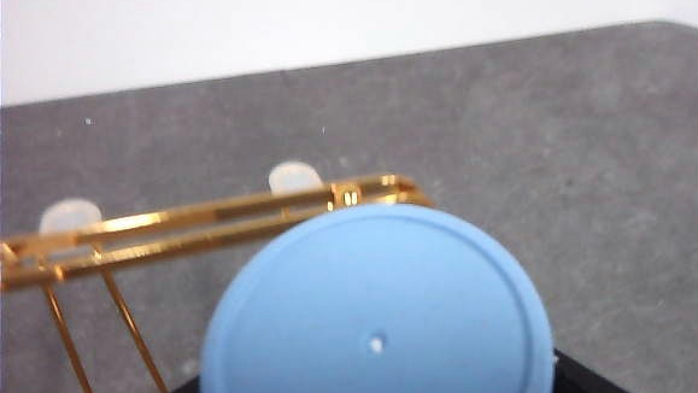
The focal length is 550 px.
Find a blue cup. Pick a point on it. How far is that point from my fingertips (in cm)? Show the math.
Where the fingertips would meet: pixel (394, 363), depth ~ 13.3 cm
Blue cup: pixel (376, 365), depth ~ 8.7 cm
Forward = object depth - fingertip depth = 8.7 - 13.3 = -4.6 cm
Right of the fingertips ~ -0.3 cm
Down from the fingertips ~ -0.9 cm
Distance = sqrt(forward**2 + right**2 + down**2) = sqrt((-4.6)**2 + (-0.3)**2 + (-0.9)**2) = 4.7 cm
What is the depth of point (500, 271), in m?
0.095
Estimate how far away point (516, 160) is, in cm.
50.4
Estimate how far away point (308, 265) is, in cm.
9.8
